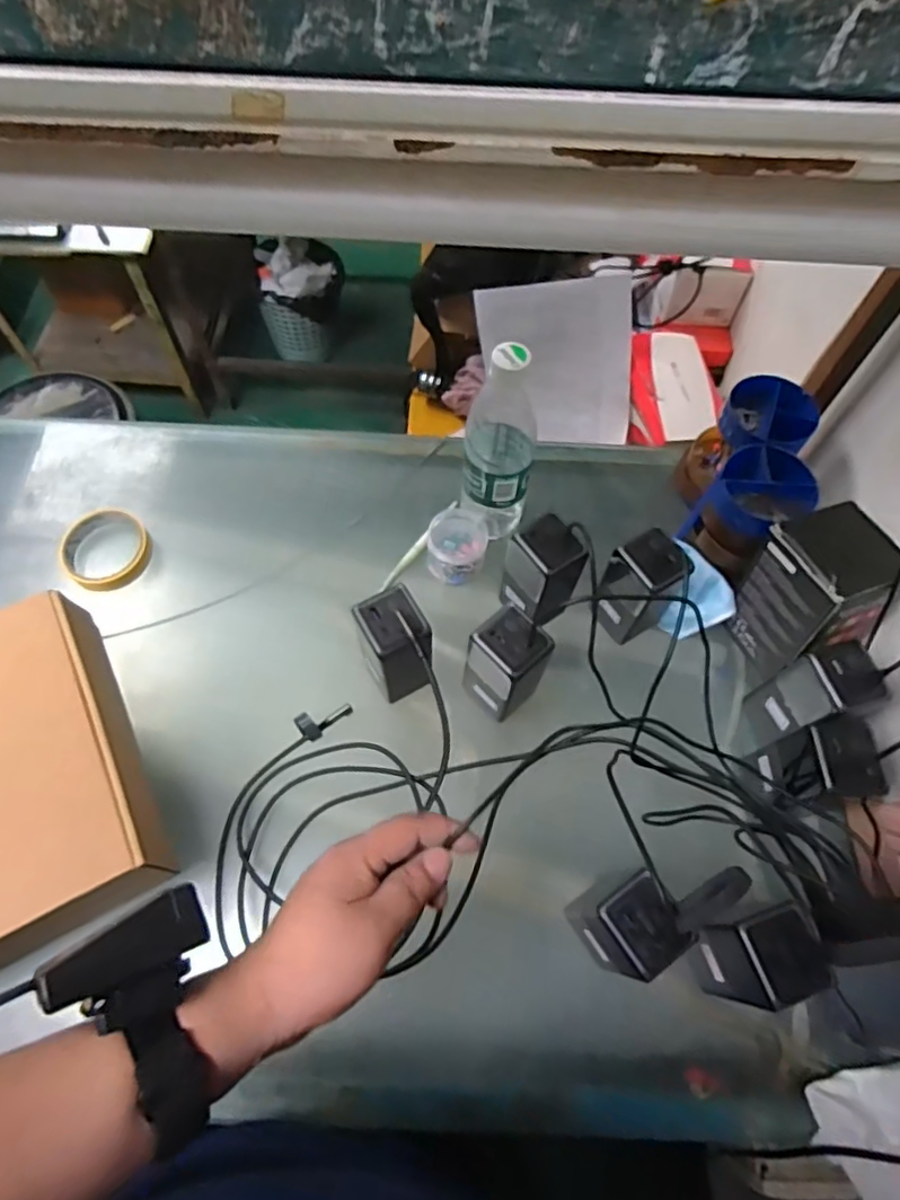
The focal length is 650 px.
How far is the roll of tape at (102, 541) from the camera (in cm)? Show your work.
Edge pixels: (59, 550), (152, 550)
Real size ≈ 9.6 cm
Apparent size = 152 - 59 = 93 px
Depth = focal length · real size / apparent size = 650 · 9.6 / 93 = 67.1 cm
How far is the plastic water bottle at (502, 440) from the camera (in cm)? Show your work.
Edge pixels: (507, 342), (493, 540)
Real size ≈ 18.8 cm
Apparent size = √((507 - 493)² + (540 - 342)²) = 198 px
Depth = focal length · real size / apparent size = 650 · 18.8 / 198 = 61.7 cm
